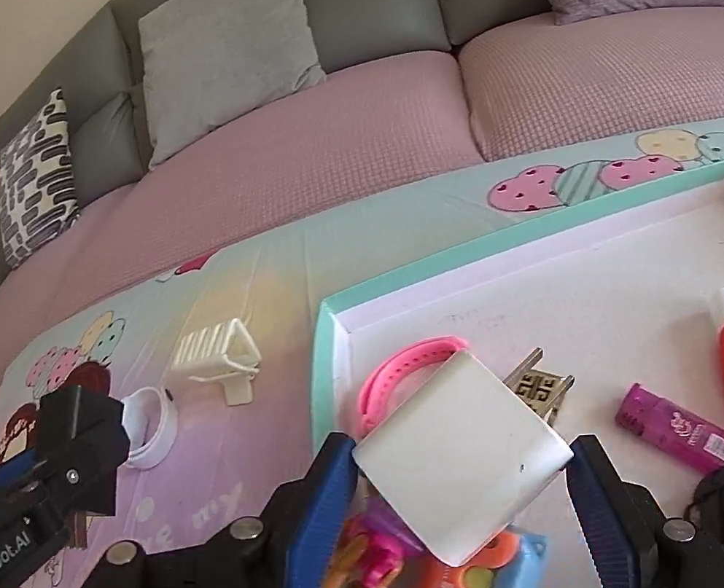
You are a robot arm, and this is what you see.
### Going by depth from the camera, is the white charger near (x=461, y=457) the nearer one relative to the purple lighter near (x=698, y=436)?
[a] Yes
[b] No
a

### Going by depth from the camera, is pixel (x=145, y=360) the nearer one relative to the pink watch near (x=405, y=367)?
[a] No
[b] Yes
a

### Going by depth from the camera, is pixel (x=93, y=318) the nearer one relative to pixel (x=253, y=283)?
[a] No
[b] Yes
a

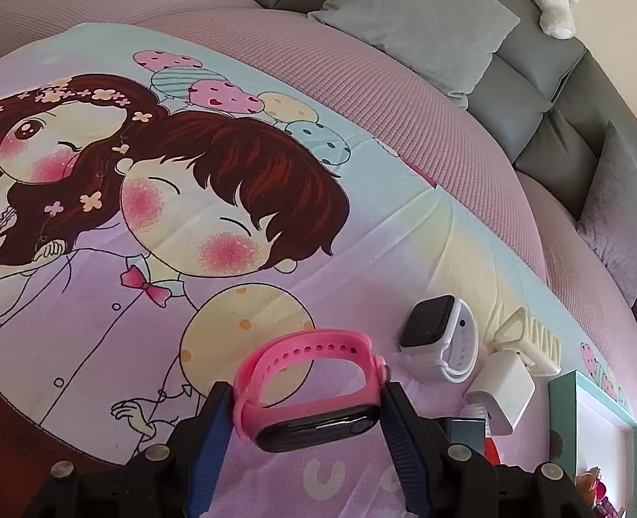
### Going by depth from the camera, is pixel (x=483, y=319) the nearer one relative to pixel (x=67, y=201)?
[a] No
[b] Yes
a

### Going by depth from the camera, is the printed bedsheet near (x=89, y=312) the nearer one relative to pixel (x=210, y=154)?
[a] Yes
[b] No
a

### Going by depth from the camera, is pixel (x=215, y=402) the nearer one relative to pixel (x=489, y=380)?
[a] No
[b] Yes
b

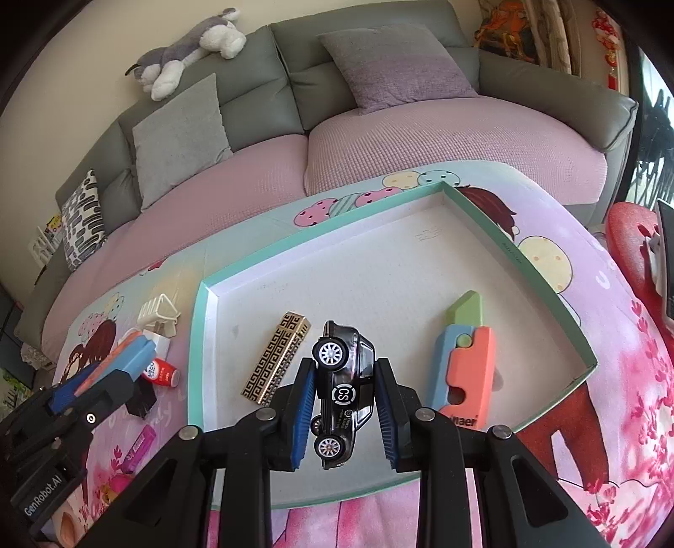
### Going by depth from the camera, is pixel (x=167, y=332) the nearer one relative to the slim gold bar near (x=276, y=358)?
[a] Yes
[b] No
b

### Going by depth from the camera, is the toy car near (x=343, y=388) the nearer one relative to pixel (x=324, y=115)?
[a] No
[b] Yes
b

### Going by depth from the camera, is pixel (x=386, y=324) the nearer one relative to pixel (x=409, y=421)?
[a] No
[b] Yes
a

